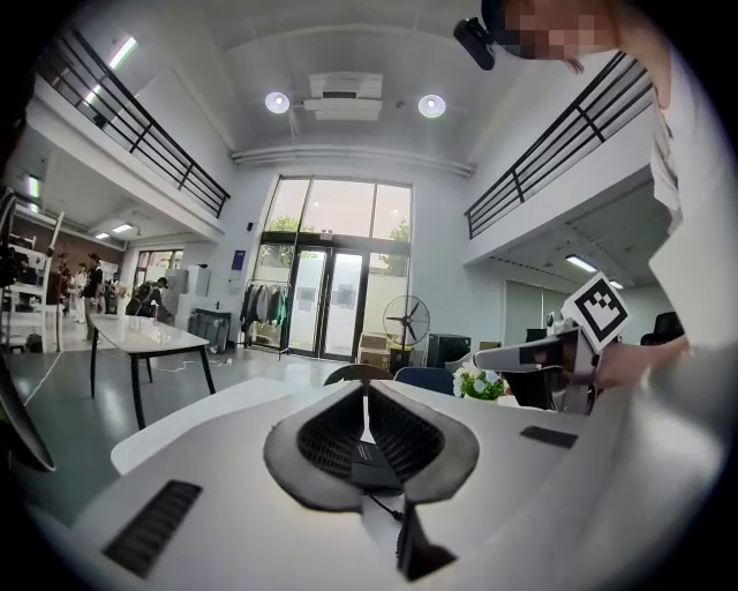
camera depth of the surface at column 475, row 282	3.55 m
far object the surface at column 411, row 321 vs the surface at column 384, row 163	the surface at column 384, row 163
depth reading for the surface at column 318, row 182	4.04 m
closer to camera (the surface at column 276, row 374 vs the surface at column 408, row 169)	the surface at column 276, row 374
